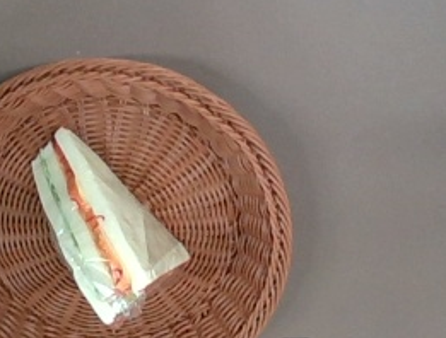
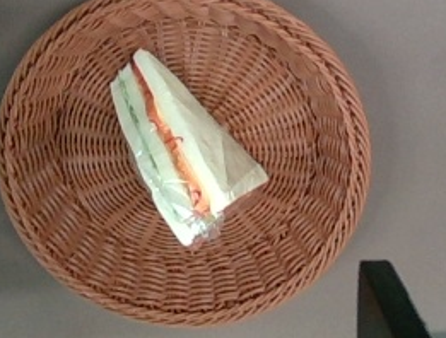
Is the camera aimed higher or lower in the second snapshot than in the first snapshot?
lower

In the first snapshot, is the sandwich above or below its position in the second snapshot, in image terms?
below

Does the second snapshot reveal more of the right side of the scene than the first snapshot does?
no

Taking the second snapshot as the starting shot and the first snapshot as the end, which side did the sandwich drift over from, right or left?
right

